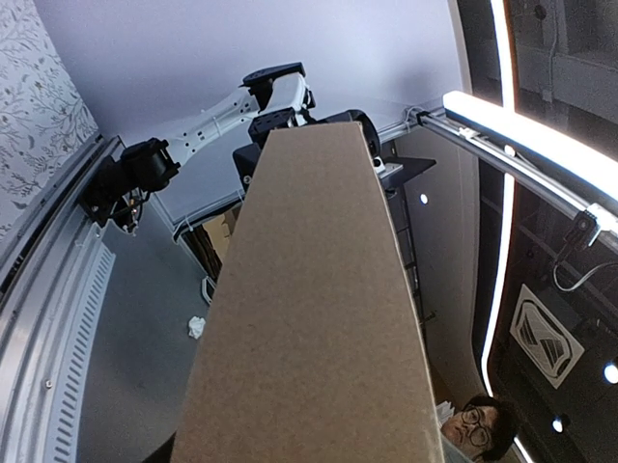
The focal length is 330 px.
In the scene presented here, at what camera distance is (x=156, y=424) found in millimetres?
378

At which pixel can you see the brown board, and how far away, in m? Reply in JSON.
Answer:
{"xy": [309, 318], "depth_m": 0.072}

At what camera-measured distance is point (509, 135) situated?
0.518 meters

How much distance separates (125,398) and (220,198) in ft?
1.944

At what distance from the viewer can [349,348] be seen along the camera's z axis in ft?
0.215

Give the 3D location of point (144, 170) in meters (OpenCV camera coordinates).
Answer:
(-0.270, -0.094, 0.500)

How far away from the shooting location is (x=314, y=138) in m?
0.153

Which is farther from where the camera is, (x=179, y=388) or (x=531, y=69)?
(x=531, y=69)

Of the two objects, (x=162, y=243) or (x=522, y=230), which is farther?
(x=522, y=230)

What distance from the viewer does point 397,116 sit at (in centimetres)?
84.2

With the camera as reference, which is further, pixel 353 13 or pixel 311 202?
pixel 353 13

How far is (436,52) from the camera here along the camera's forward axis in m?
0.765

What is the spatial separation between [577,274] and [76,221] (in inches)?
124.45

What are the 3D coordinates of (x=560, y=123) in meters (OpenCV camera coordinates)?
(1.805, -0.729, 1.779)

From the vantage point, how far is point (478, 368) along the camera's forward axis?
13.794 ft

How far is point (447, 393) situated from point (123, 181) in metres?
6.604

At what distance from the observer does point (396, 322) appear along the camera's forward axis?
0.071 metres

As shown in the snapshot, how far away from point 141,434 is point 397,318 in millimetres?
434
